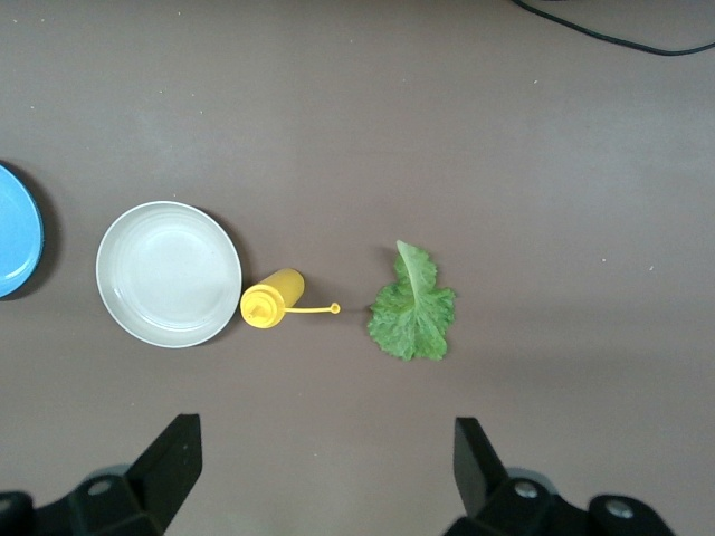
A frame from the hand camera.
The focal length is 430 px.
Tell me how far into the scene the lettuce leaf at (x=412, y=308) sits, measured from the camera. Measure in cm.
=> about 57.4 centimeters
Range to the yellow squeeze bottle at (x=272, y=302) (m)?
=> about 0.445 meters
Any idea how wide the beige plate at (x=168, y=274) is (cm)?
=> about 19.7 centimeters
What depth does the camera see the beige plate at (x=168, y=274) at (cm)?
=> about 59.3 centimeters
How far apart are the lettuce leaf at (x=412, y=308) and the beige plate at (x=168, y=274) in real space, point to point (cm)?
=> about 33.8 centimeters
